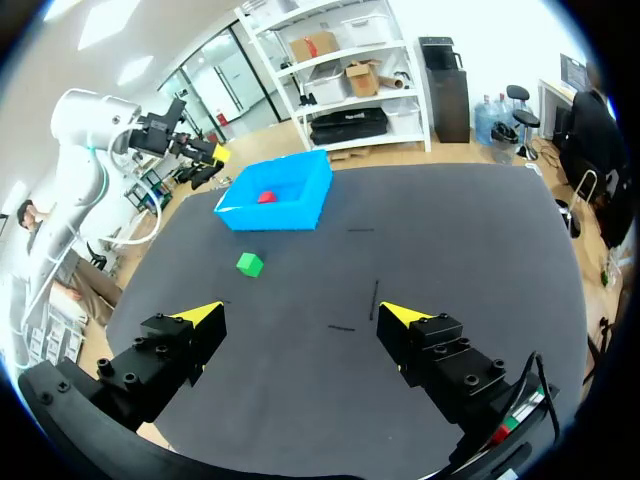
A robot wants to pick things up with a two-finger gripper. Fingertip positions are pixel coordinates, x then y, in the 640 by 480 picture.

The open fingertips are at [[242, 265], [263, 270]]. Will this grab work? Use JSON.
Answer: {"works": true}

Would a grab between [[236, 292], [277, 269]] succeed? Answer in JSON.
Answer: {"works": false, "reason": "misses"}

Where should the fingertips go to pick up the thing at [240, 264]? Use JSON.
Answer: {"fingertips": [[234, 278], [272, 255]]}

